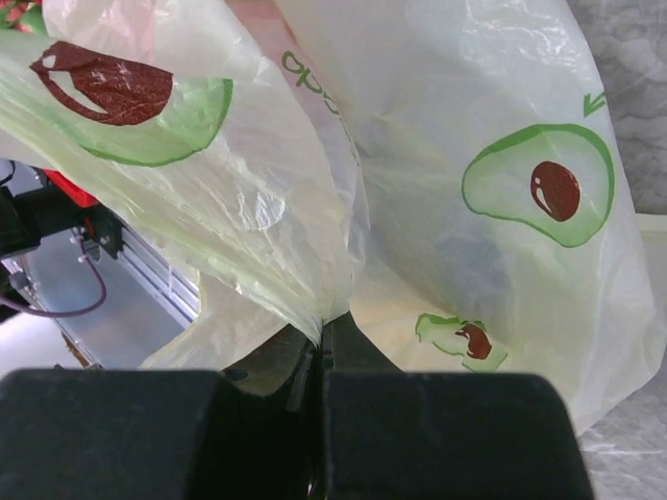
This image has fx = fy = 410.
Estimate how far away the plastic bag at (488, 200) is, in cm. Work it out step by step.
Physical size ≈ 12.7 cm
Edges: (373, 228), (621, 169)
Apparent size = √((621 - 373)² + (228 - 169)²) = 255 px
Depth = focal length · physical size / apparent size = 410 · 12.7 / 255 = 20.4 cm
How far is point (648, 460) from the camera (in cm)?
22.8
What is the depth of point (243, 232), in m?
0.132
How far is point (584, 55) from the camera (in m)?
0.162
